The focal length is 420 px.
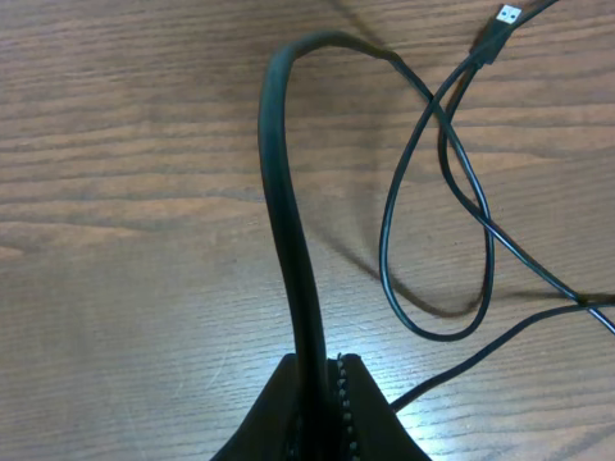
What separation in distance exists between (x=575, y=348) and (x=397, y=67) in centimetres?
22.0

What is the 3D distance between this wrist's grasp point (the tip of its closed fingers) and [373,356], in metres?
0.18

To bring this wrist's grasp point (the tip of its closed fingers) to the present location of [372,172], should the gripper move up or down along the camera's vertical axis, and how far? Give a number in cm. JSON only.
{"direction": "up", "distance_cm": 7.1}

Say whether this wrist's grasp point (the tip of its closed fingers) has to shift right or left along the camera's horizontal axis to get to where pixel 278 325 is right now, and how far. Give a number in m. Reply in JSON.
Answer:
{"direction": "left", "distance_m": 0.021}

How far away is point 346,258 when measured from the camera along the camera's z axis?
0.877 feet

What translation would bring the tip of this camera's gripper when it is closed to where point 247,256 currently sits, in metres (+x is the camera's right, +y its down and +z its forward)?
(-0.040, -0.017, 0.172)

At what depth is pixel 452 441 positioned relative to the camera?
26.7cm

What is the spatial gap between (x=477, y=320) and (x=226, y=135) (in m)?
0.20

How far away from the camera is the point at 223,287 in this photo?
267 mm

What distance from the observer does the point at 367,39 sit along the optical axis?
268 millimetres

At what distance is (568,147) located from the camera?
269 millimetres

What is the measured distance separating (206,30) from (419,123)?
149 mm

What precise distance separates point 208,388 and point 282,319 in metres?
0.06

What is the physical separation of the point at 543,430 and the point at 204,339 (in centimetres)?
23.1

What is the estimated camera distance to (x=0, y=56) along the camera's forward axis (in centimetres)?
26.7

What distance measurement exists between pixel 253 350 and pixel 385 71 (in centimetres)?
19.9

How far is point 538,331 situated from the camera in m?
0.27

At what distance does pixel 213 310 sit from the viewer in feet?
0.87

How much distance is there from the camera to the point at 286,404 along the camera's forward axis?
0.07 metres

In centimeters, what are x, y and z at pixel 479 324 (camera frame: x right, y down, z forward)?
(11.3, 6.2, 26.8)

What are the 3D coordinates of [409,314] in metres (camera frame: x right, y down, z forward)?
(0.066, 0.054, 0.267)

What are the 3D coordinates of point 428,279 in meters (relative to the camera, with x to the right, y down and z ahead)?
(0.079, 0.032, 0.267)
